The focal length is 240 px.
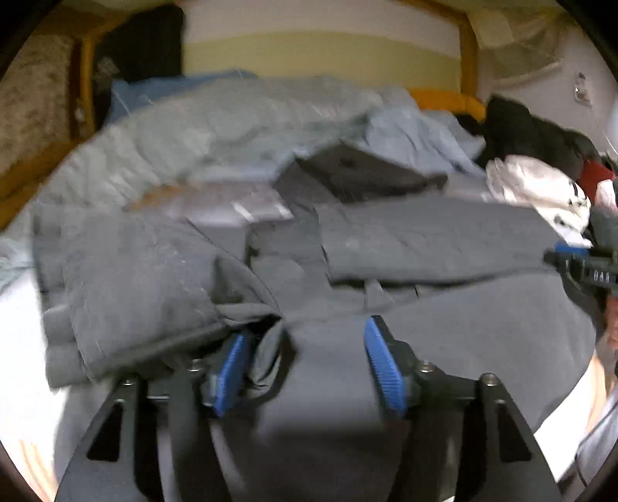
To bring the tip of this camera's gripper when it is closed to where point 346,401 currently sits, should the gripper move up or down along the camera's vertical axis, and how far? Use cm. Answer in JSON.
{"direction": "down", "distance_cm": 4.2}

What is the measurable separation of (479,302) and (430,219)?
114 millimetres

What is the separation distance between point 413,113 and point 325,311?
0.68 meters

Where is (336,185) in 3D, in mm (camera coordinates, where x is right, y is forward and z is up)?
(49, 384, 121)

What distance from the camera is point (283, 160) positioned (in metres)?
0.53

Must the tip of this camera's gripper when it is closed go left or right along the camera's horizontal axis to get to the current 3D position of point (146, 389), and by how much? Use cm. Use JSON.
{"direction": "left", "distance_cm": 5.7}

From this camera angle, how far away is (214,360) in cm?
8.1

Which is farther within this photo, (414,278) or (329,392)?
(414,278)

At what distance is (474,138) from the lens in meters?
0.61

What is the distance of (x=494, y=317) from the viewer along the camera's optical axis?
0.465ft

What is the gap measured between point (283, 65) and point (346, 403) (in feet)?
3.68

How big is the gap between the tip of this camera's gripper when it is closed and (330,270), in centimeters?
7.6

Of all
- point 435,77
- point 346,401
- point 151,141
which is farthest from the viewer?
point 435,77

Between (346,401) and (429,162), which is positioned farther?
(429,162)

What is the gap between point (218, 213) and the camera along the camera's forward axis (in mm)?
363

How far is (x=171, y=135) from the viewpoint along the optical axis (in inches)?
18.79

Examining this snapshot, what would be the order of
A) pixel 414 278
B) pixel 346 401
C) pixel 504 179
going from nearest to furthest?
pixel 346 401 → pixel 414 278 → pixel 504 179

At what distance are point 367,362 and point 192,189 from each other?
1.626 ft

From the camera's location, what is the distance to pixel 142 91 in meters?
0.62

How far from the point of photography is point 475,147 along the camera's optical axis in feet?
1.86

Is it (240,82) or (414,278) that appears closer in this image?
(414,278)

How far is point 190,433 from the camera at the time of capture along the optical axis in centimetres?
4.4

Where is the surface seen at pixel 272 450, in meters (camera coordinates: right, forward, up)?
(-0.017, 0.088, -0.095)

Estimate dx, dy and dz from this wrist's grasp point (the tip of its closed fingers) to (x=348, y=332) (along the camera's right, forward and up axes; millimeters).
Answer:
(27, 14, -13)

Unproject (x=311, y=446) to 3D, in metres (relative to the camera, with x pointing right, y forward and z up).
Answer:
(0.002, 0.090, -0.093)

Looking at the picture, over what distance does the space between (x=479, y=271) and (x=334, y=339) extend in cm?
15.3

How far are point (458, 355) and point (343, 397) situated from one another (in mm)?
82
